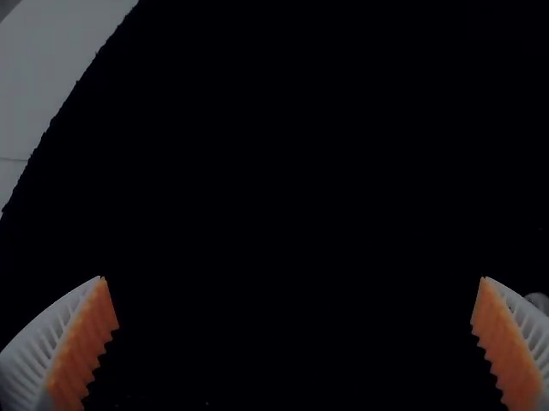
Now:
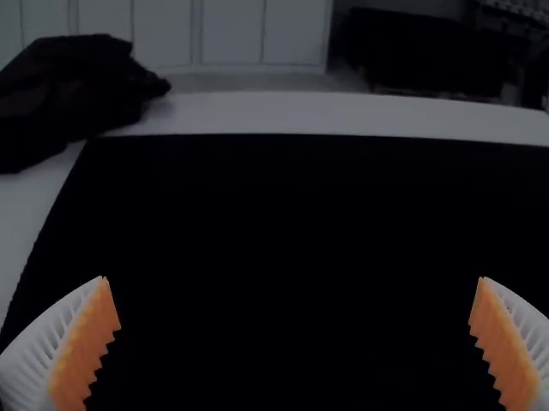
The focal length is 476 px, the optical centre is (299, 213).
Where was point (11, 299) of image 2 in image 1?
[103, 47]
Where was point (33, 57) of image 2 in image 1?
out of view
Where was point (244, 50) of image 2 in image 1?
out of view
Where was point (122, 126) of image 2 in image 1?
out of view
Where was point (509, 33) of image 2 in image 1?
out of view
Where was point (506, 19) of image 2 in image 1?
out of view
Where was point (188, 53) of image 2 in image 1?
out of view
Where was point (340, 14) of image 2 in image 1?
out of view
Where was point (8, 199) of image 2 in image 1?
out of view
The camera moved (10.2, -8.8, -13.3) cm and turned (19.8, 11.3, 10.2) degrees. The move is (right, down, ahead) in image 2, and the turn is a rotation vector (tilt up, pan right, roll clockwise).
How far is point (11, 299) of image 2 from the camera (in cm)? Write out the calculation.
Match in image 1: (103, 47)
Lens distortion: too large to triangulate
Estimated depth: about 45.3 cm
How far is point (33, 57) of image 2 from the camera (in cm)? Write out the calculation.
Match in image 1: out of view, so can't triangulate
Estimated depth: about 74.9 cm
